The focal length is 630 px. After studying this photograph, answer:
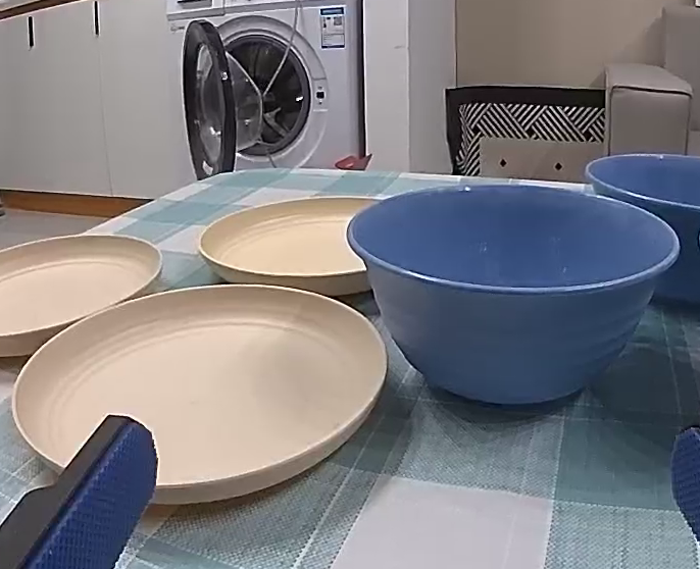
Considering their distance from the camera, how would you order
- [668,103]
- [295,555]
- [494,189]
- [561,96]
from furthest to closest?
[561,96] > [668,103] > [494,189] > [295,555]

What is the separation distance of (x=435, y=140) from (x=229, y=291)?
1618 mm

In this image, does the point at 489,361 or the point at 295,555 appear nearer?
the point at 295,555

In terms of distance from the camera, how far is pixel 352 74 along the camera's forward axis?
5.362 feet

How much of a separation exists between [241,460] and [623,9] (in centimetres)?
199.2

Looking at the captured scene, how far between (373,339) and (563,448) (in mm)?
110

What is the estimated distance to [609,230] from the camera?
346 mm

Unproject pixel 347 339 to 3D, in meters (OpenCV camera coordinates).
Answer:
(-0.001, 0.030, 0.340)

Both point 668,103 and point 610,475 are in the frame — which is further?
point 668,103

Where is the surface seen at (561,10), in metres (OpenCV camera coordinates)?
(0.684, -0.901, 1.831)

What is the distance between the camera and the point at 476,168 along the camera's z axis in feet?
6.980

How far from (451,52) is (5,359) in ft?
6.253

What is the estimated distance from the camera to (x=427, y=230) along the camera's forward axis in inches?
14.28

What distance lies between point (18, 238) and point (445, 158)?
161.3cm

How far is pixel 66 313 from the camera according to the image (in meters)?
0.424

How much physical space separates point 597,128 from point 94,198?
1873mm

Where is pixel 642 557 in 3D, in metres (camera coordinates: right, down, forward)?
(0.106, 0.104, 0.198)

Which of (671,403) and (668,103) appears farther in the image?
(668,103)

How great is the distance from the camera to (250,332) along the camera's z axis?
14.67 inches

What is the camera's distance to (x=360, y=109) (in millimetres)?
1694

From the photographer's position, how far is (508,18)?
1916 mm

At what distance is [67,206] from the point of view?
2.371 meters

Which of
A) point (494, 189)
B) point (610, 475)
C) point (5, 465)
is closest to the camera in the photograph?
point (610, 475)
